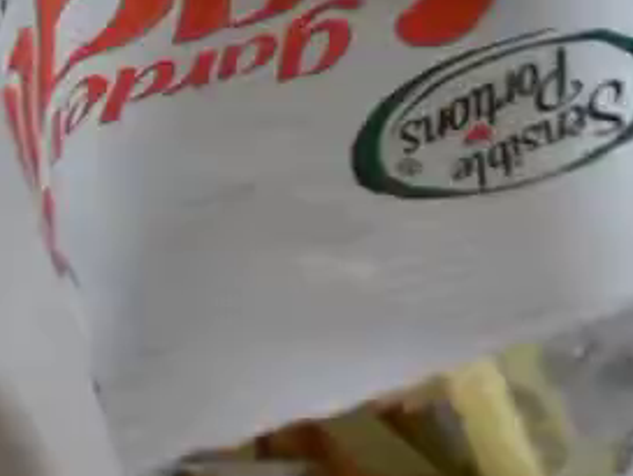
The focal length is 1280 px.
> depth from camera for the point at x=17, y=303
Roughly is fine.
Roughly 0.25 meters from the viewpoint.
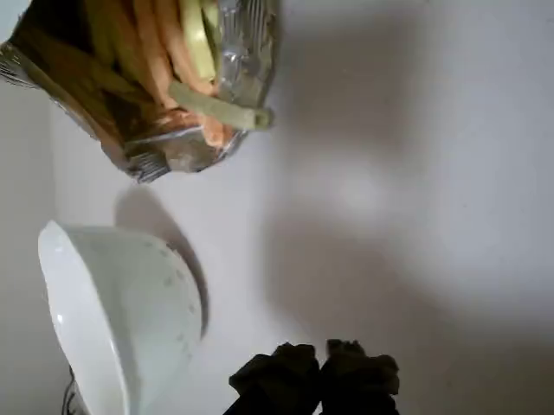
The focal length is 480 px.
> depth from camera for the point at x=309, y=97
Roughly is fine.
Roughly 0.16 meters from the viewpoint.
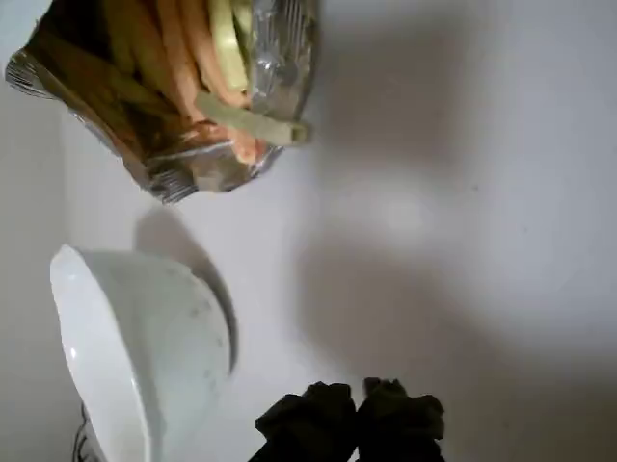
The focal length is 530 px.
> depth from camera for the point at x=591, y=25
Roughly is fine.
Roughly 0.10 meters from the viewpoint.
